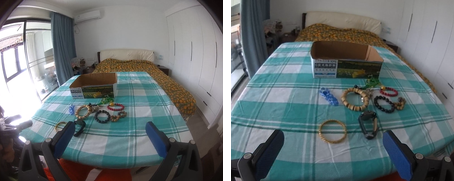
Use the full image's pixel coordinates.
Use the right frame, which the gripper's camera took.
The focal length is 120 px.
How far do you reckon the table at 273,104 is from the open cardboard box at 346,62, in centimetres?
28.3 cm
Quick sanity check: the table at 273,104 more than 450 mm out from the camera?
no
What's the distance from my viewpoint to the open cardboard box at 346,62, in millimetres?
415 mm
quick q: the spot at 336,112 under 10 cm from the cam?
no
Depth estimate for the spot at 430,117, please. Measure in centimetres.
34.7 cm
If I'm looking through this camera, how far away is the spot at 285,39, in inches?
84.0 in
